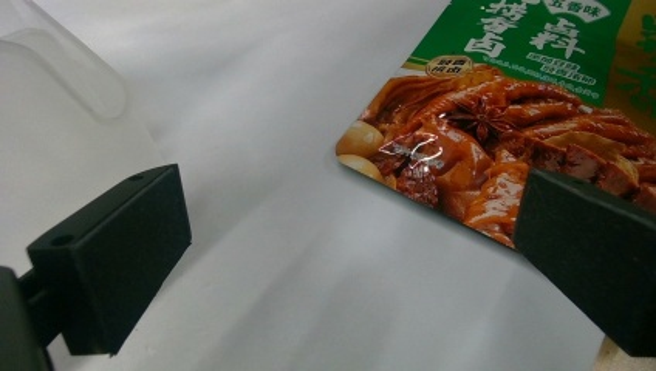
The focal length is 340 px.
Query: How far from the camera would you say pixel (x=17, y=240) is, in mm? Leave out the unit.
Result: 150
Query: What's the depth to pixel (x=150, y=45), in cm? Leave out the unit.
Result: 23.2
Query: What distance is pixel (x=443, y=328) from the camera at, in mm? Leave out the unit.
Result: 125
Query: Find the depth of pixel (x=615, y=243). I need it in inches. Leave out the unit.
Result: 2.5
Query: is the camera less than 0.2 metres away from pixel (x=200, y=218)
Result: Yes.
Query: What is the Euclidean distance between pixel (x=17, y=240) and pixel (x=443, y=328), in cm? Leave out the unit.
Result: 18.7
